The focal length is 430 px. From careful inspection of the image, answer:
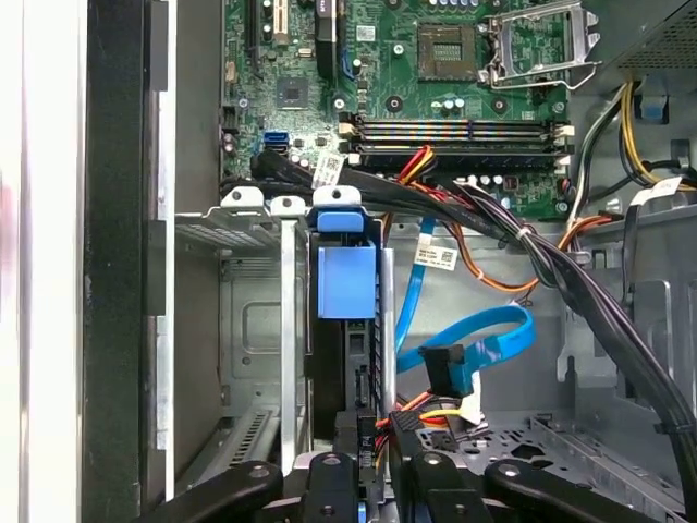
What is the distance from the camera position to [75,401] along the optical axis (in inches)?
12.13

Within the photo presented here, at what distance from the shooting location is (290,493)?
0.105m

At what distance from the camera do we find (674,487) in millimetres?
214

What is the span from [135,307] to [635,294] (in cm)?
25.3

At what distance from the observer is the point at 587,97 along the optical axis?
0.320 metres

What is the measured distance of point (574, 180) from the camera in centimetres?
31.2

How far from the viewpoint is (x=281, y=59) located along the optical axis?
30.2cm

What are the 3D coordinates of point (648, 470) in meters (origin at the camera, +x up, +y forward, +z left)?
(-0.112, 0.234, -0.166)

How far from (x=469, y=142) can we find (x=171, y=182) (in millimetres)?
215

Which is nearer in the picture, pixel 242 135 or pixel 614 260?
pixel 614 260

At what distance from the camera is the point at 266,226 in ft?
0.637

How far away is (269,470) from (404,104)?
266 mm

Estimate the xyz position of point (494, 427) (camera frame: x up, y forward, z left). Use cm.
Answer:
(-11.5, 30.7, -10.6)

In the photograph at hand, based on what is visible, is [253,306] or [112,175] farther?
[253,306]

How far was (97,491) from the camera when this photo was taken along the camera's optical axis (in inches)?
5.31

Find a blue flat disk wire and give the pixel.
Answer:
[479,343]

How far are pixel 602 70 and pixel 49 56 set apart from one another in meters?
0.391

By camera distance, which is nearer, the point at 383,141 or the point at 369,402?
the point at 369,402
